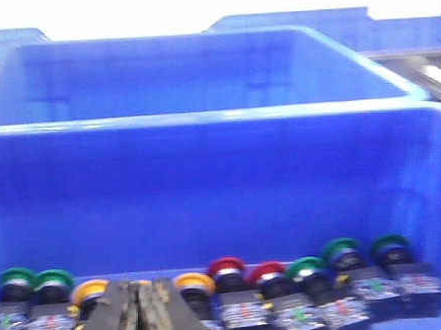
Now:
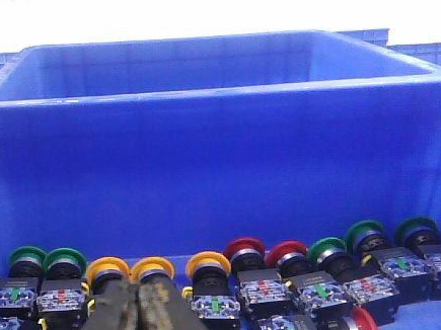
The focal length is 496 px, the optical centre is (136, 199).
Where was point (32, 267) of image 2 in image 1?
[22, 290]
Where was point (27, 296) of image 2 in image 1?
[18, 322]
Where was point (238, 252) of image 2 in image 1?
[221, 272]
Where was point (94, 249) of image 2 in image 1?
[81, 266]
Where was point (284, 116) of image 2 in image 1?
[266, 142]
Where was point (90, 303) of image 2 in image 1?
[79, 328]
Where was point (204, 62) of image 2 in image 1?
[187, 61]
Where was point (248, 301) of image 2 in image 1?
[230, 325]
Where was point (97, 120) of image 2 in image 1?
[83, 147]
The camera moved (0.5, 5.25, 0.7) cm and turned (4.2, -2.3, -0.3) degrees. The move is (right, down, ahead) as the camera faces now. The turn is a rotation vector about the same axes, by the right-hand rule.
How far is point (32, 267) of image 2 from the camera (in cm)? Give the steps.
Same point in image 1: (22, 290)
Lens distortion: small
Corrected for the turn = (22, 290) rotated by (-4.2, 2.3, 0.3) degrees = (41, 327)
Shift in y = 327 - 267 = 60 px
Pixels from centre = 327 - 199 = 128 px
Depth = (focal length * move down - pixels from centre * move ahead) / shift = (496 * 5.25 - 128 * 0.7) / 60 = (2604 - 89.6) / 60 = 2514.4 / 60 = 41.9 cm
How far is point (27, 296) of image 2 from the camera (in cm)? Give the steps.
Same point in image 1: (18, 322)
Lens distortion: small
Corrected for the turn = (18, 322) rotated by (-4.2, 2.3, 0.3) degrees = (36, 360)
Shift in y = 360 - 296 = 64 px
Pixels from centre = 360 - 199 = 161 px
Depth = (focal length * move down - pixels from centre * move ahead) / shift = (496 * 5.25 - 161 * 0.7) / 64 = (2604 - 112.7) / 64 = 2491.3 / 64 = 38.9 cm
